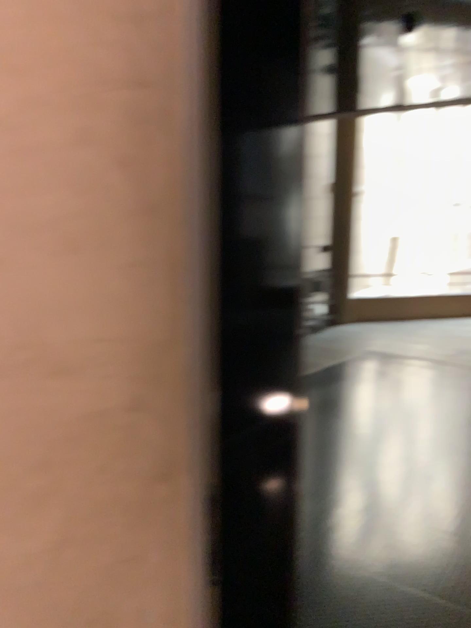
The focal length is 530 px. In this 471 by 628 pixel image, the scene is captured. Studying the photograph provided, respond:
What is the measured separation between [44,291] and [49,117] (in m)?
0.20

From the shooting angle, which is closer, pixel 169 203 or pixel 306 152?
pixel 169 203

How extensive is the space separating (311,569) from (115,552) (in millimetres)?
1988

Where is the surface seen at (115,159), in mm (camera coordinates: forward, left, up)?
(668, 153, 193)

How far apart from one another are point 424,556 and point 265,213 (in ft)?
7.56

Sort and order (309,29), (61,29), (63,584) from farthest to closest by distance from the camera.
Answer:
1. (309,29)
2. (63,584)
3. (61,29)

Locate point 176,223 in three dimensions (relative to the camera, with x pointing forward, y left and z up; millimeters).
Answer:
(745, 84, 125)

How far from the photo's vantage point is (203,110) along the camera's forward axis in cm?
73

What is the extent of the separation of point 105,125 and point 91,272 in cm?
18

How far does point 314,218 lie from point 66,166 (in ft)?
1.81

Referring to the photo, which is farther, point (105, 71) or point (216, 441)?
point (216, 441)

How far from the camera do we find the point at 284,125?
0.97 metres

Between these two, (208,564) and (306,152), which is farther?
(306,152)

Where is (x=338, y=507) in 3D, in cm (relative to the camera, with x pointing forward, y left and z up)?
(307, -59, -113)

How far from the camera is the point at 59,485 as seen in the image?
26.8 inches

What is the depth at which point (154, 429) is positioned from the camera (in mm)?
766

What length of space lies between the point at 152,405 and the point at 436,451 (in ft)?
11.6

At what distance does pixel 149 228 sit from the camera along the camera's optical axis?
0.71 metres

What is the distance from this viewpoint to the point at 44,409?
65cm

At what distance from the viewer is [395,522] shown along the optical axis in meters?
2.90

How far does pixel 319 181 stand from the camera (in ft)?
3.44

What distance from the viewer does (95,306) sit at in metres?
0.68

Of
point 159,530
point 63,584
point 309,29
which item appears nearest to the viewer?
point 63,584
